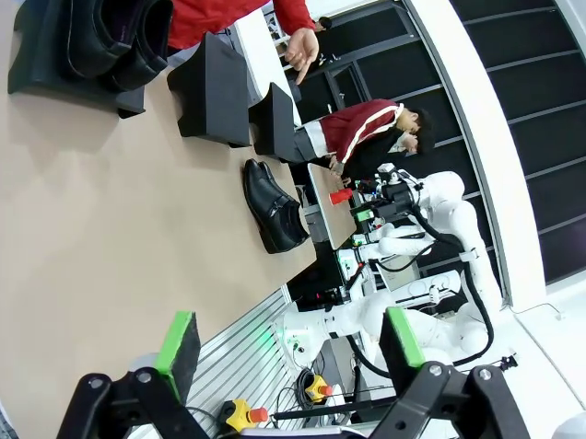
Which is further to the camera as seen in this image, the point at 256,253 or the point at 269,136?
the point at 269,136

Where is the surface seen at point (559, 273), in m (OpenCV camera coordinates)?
(3.566, 0.712, 3.411)

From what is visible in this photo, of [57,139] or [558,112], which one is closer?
[57,139]

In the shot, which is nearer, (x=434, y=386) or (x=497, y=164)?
(x=434, y=386)

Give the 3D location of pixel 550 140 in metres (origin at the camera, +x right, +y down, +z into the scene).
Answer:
(3.275, -1.020, 3.272)

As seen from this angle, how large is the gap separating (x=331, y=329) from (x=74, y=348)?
2.903ft

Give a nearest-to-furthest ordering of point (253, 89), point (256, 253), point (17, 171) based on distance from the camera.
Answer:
1. point (17, 171)
2. point (256, 253)
3. point (253, 89)

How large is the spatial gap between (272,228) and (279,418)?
21.05 inches

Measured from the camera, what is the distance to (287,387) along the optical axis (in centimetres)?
103.9

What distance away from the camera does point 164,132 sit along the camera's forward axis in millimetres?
618

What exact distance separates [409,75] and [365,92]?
0.69 metres

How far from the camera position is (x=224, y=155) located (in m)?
0.84

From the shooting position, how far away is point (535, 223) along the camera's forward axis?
3489 mm

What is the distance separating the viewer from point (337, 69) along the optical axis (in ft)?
15.36

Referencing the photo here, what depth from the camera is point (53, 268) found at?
1.066ft

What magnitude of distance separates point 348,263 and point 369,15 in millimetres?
3958

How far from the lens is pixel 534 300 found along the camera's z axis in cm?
352.9

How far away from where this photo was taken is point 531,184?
3.46 m

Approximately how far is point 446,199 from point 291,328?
661 mm

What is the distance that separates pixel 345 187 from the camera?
3.06 m

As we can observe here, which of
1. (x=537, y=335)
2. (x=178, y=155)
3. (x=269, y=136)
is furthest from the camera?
(x=537, y=335)

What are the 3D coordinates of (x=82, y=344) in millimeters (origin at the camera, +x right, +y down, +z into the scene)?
(-255, 151, 328)

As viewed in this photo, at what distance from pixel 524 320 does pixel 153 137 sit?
4.27 meters
